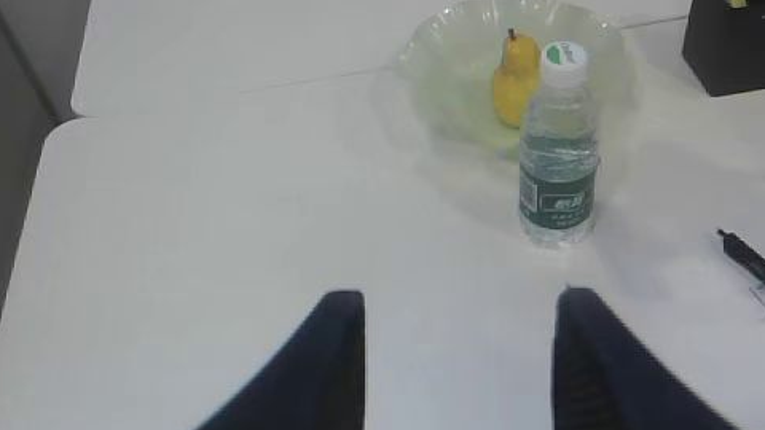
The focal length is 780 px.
Would you need to subtract from the bottle at (558, 126)'s x-coordinate to reach the centre's x?
=> Yes.
Suppose a robot drags the pen holder at (738, 50) a little to the right. Relative to the image, is that away from the centre or toward the centre?
=> Away from the centre.
